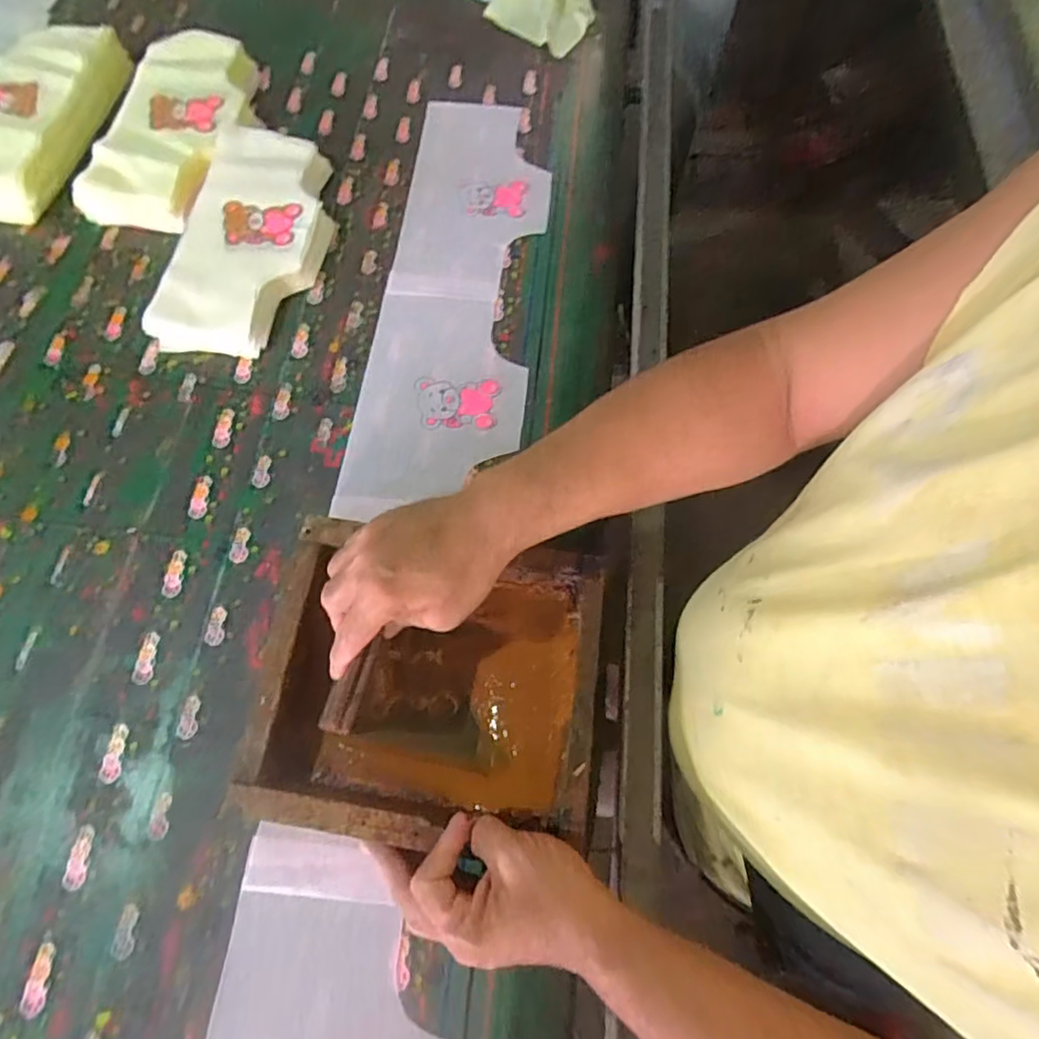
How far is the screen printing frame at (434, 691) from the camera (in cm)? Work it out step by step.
Edge pixels: (239, 745), (594, 745)
Real size ≈ 28.8 cm
Size in pixels = 594 - 239 = 355 px
Focal length ≈ 600 px
Depth = focal length · real size / size in pixels = 600 · 28.8 / 355 = 48.7 cm
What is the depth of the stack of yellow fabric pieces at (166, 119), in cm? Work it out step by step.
Edge pixels: (229, 36), (124, 226)
Real size ≈ 26.3 cm
Size in pixels = √((229 - 124)² + (226 - 36)²) = 217 px
Depth = focal length · real size / size in pixels = 600 · 26.3 / 217 = 72.7 cm
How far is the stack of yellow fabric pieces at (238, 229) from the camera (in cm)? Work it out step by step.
Edge pixels: (295, 137), (202, 352)
Real size ≈ 26.3 cm
Size in pixels = √((295 - 202)² + (352 - 137)²) = 234 px
Depth = focal length · real size / size in pixels = 600 · 26.3 / 234 = 67.4 cm
